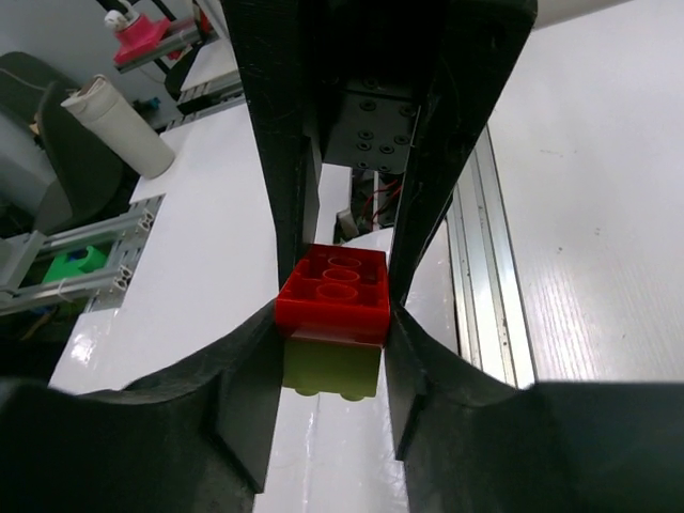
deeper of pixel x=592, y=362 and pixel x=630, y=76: pixel x=630, y=76
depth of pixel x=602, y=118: 19.7 in
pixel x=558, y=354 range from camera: 14.8 in
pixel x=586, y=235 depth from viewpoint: 16.8 in
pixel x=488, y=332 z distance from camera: 16.3 in
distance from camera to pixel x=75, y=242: 30.9 in
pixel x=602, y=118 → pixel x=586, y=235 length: 6.8 in
